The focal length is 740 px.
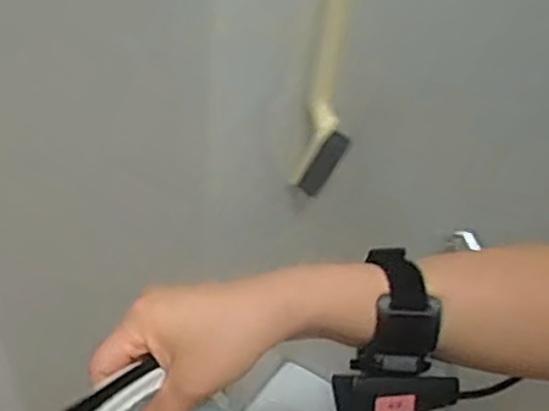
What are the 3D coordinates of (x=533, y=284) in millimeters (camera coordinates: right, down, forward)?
(141, 44, 425)

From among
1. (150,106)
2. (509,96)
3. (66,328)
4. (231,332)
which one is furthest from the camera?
(66,328)

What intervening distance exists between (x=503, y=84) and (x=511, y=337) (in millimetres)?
356

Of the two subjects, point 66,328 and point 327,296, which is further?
point 66,328

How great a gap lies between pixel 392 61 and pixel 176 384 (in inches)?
16.72

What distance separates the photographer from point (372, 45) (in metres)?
0.709

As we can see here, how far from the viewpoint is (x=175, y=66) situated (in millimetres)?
799

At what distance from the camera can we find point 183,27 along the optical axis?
2.471 feet

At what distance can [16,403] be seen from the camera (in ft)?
3.662

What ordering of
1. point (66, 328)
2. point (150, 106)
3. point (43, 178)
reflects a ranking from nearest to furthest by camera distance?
point (150, 106), point (43, 178), point (66, 328)

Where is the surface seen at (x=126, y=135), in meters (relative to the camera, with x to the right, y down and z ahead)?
(-0.182, -0.085, 0.901)

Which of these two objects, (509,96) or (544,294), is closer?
(544,294)

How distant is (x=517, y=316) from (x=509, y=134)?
38.0 centimetres

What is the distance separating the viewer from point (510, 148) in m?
0.784

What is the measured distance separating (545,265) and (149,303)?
0.223 metres

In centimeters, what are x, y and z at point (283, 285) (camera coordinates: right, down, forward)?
(0.4, 4.5, 41.6)

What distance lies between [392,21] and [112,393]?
1.453 ft

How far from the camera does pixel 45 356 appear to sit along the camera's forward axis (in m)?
1.114

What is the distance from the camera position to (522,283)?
1.399ft

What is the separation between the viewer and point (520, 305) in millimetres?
427

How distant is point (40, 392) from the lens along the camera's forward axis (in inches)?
44.58

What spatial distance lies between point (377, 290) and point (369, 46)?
35.1cm

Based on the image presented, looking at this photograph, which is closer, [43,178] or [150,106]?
[150,106]
